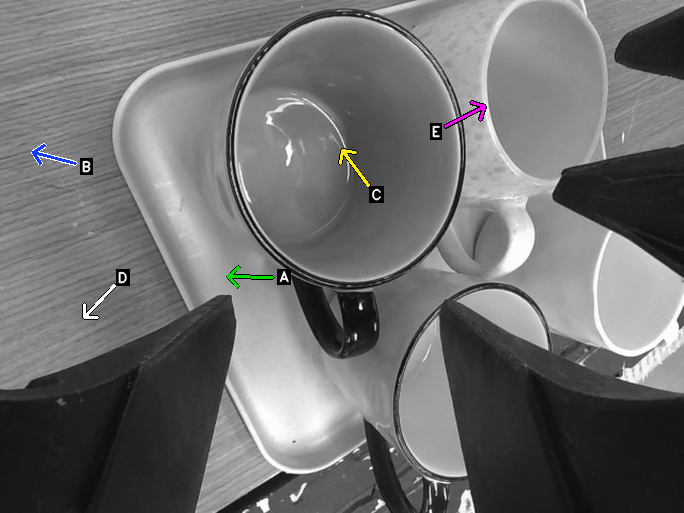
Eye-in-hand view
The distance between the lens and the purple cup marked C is 217 millimeters.
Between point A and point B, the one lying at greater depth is point A.
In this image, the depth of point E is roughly 156 millimeters.
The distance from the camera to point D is 184 millimeters.
